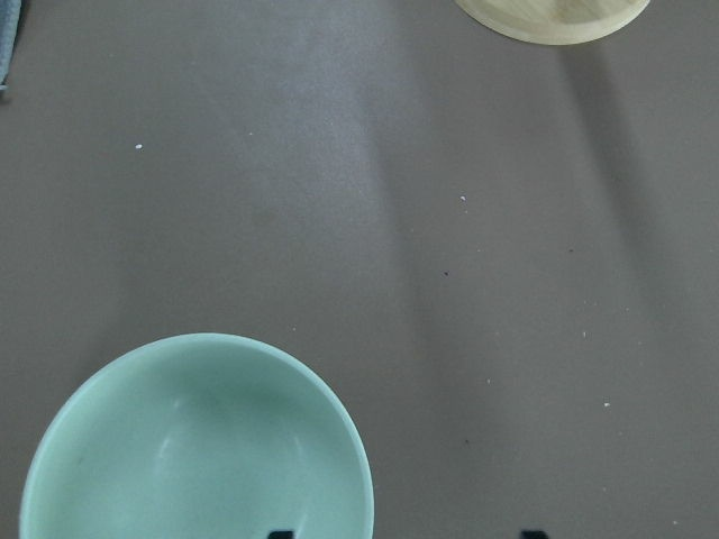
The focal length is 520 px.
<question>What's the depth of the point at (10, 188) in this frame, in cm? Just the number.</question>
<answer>28.2</answer>
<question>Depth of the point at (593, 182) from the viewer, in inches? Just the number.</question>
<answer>11.6</answer>
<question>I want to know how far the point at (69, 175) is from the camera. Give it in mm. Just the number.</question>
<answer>285</answer>
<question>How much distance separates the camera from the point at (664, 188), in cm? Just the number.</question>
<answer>29.4</answer>
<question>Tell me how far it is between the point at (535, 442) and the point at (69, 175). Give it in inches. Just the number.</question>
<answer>11.3</answer>
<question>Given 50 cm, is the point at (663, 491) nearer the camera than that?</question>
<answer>yep</answer>
